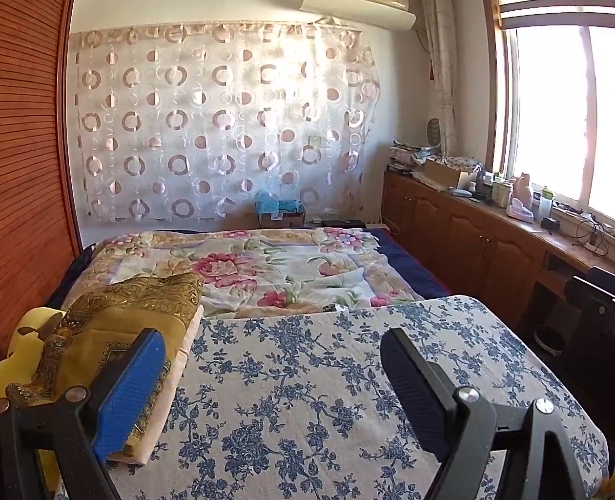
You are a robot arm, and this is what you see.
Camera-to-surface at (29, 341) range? 0.34m
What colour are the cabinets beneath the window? Reddish brown
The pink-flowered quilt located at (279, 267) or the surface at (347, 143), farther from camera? the surface at (347, 143)
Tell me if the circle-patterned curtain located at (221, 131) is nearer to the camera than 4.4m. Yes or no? yes
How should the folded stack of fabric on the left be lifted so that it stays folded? Support it from underneath
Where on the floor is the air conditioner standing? The air conditioner is not on the floor; it is mounted high on the wall.
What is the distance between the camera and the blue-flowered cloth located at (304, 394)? 0.32m
